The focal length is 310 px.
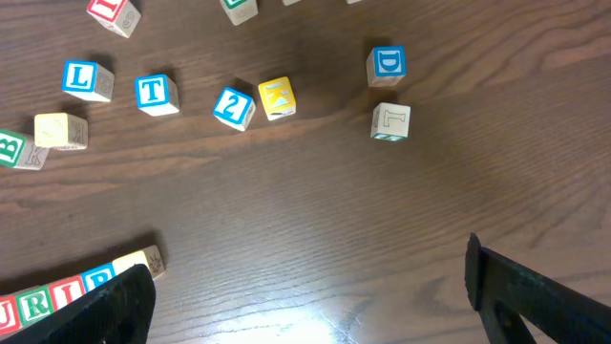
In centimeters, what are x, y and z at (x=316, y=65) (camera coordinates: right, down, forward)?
(1.5, -11.3, 33.3)

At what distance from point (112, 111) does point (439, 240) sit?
369 mm

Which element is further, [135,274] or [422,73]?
[422,73]

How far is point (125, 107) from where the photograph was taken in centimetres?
32.2

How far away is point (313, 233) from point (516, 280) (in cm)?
25.3

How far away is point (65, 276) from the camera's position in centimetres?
30.8

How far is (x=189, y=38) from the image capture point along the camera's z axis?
0.330 metres

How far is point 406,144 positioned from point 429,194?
0.058 meters

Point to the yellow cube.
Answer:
[143,262]

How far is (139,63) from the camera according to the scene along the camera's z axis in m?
0.326

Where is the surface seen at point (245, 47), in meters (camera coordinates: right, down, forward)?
(-0.061, -0.132, 0.331)

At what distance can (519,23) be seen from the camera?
347mm

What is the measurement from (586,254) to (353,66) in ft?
1.058

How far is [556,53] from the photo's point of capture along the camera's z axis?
34.6cm

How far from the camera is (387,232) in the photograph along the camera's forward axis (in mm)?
324

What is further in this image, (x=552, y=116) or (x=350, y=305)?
(x=552, y=116)

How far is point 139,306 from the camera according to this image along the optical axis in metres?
0.086

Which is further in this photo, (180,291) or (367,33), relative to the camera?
(367,33)
